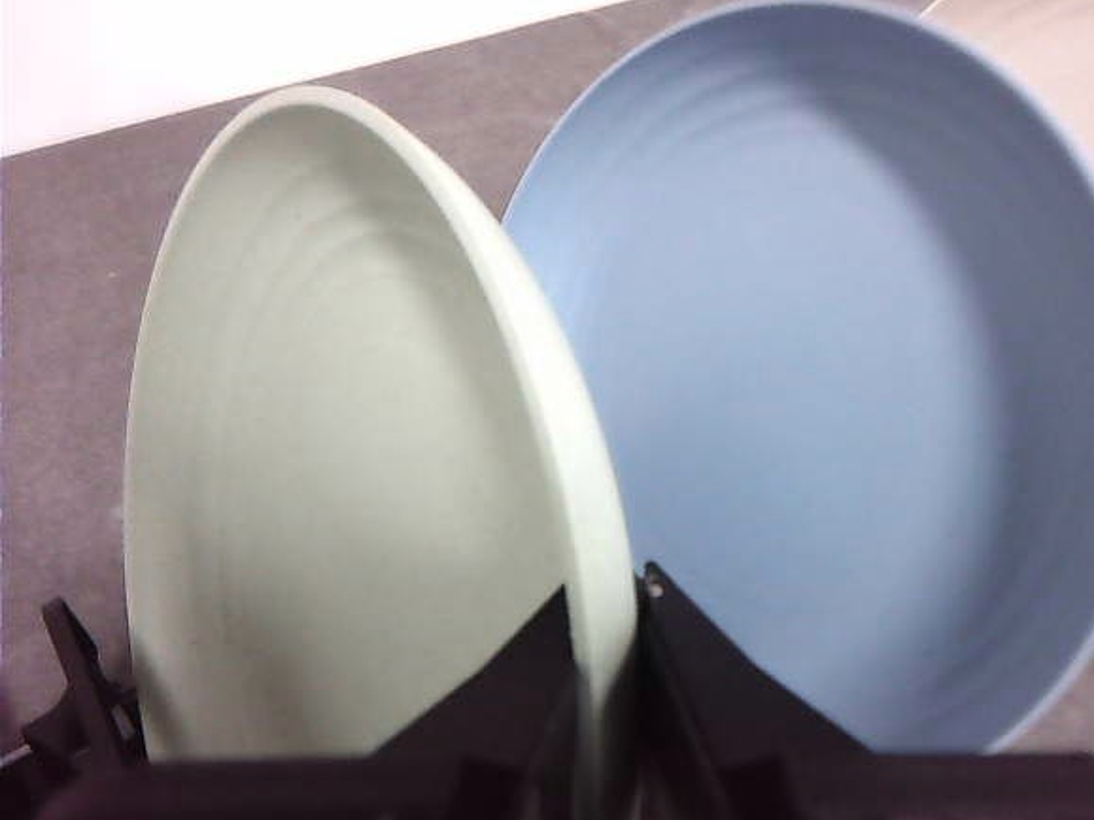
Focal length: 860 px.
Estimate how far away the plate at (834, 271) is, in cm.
19.8
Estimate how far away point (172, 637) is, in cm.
22.2
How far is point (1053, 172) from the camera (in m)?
0.164
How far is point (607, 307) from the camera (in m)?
0.266
